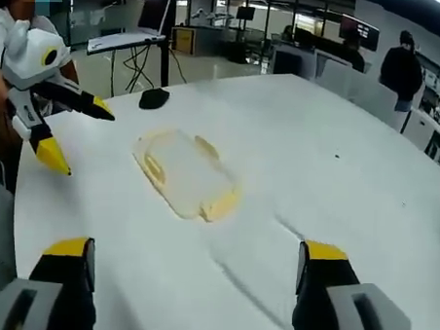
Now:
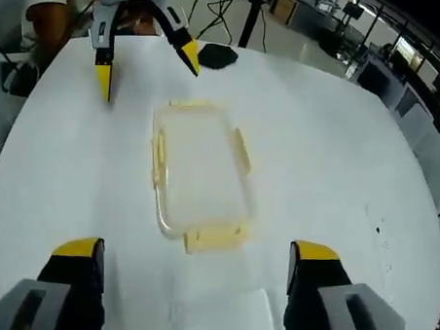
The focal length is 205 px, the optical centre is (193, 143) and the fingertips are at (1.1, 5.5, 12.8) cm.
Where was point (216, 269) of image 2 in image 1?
[234, 222]
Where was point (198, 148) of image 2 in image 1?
[176, 158]
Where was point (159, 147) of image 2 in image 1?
[151, 165]
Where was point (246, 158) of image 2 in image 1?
[213, 150]
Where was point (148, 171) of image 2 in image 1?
[149, 186]
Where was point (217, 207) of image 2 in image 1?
[210, 187]
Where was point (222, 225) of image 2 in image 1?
[223, 194]
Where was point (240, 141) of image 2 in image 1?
[203, 142]
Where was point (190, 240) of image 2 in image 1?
[207, 212]
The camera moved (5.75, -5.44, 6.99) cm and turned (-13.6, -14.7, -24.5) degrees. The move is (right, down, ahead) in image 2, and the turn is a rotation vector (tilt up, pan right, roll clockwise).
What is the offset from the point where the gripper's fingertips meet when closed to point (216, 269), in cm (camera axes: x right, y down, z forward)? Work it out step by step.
In image 1: (234, 222)
Lens distortion: too large to triangulate
Depth by eye ≈ 17.6 cm
Right of the camera ≈ 2.3 cm
Down from the camera ≈ 12.5 cm
From the fingertips = (right, down, depth) - fingertips = (2.3, 12.5, 17.6) - (1.1, 5.5, 12.8) = (1.2, 7.0, 4.8) cm
Would closing now pinch that exact spot? no
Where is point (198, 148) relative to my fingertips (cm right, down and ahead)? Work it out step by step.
In image 1: (176, 158)
Lens distortion: small
With the camera's turn undone = (176, 158) rotated by (13.6, 14.7, 24.5) degrees = (233, 113)
Parallax in x = 233 - 198 = 35 px
Pixels from centre = 233 - 193 = 40 px
Depth = (focal length * move right - pixels from centre * move ahead) / parallax = (205 * 5.75 - 40 * 6.99) / 35 = (1178.75 - 279.6) / 35 = 899.15 / 35 = 25.7 cm
Right of the camera = (x - centre x) * depth / focal length = (198 - 193) * 25.7 / 205 = 0.6 cm
Down from the camera = (y - centre y) * depth / focal length = (148 - 143) * 25.7 / 205 = 0.6 cm
From the fingertips = (right, down, depth) - fingertips = (0.6, 0.6, 25.7) - (1.1, 5.5, 12.8) = (-0.5, -4.9, 12.9) cm
Would closing now pinch that exact spot? no
